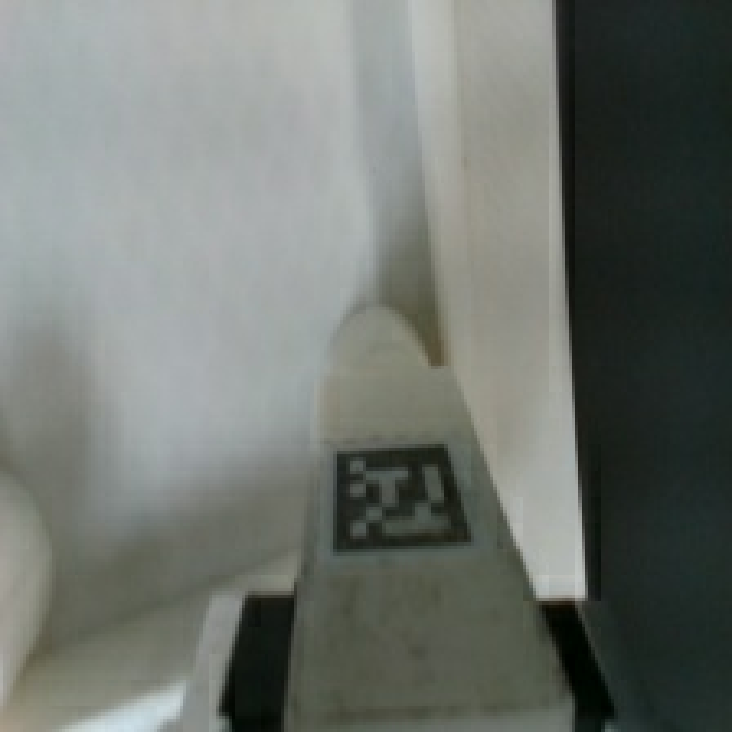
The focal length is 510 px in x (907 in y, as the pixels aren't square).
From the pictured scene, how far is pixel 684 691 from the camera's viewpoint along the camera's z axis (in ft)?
0.56

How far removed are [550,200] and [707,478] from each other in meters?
0.09

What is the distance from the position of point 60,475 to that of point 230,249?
63 mm

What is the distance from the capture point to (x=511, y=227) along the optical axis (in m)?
0.12

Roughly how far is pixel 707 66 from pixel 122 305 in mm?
164

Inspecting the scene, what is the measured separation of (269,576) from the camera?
6.06 inches

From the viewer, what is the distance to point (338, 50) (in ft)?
0.45

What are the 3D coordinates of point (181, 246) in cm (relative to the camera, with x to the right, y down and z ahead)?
(-5.2, -1.8, 14.2)

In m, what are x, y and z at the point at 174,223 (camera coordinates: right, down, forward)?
(-0.054, -0.021, 0.141)

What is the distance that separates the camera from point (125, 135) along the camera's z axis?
0.450ft

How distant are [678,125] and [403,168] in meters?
0.08

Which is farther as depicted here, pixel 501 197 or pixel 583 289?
pixel 583 289

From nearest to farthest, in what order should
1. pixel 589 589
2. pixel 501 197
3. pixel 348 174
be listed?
pixel 501 197 < pixel 348 174 < pixel 589 589

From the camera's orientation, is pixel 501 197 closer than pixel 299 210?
Yes

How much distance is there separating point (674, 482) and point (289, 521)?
118 millimetres

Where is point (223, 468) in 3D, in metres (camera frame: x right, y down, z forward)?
(-0.043, 0.018, 0.152)

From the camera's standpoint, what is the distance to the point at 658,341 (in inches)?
5.96

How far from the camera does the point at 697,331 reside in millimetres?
151

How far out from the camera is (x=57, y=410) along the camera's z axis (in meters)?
0.15

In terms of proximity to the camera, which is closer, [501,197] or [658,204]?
[501,197]

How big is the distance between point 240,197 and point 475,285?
65 millimetres

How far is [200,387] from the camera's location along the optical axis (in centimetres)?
14.8

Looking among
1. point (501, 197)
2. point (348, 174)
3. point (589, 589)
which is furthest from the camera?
point (589, 589)
